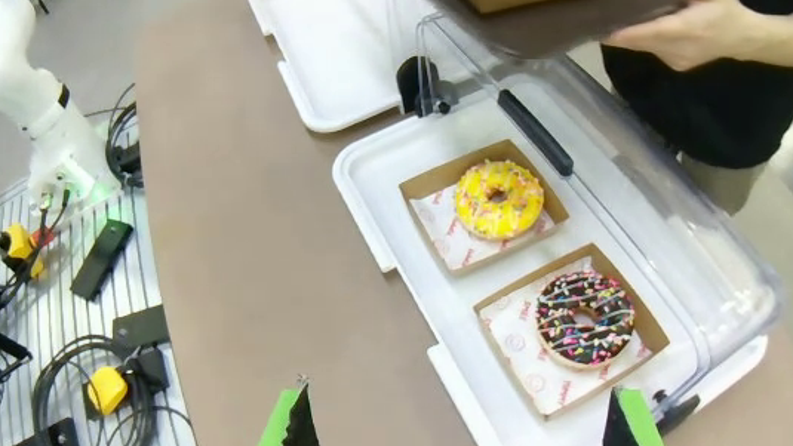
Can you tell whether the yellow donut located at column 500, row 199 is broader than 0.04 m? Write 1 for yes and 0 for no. 1
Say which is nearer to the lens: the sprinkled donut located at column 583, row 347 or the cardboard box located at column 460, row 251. The sprinkled donut
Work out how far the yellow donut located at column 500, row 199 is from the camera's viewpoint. ~56.4 cm
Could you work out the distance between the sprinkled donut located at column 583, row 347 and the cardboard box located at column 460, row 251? ~17.0 cm
